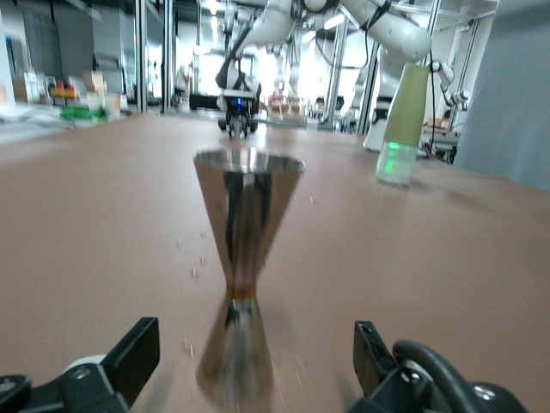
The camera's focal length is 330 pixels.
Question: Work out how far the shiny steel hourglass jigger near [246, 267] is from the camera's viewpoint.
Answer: 0.145 metres

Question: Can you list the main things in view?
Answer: A shiny metal jigger, a green and clear bottle-like object, a white robot arm with a black gripper, and the dark gripper parts at the bottom edge are in view.

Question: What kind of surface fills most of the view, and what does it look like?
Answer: It is a smooth, flat, brownish tabletop with a few small droplets or specks on it.

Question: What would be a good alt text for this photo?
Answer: A shiny metal jigger stands on a brown table between two black gripper fingers, with a white robot arm in the background.

